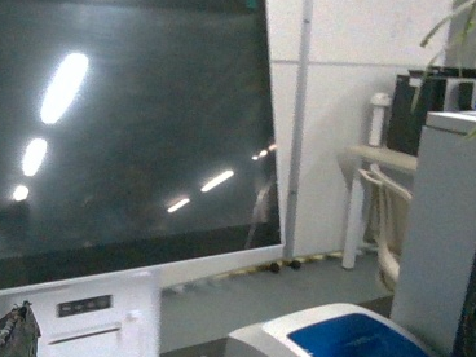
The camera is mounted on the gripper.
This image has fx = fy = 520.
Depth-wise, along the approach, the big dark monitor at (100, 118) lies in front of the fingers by 292mm.
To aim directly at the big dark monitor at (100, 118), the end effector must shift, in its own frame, down.
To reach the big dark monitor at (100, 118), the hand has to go left.
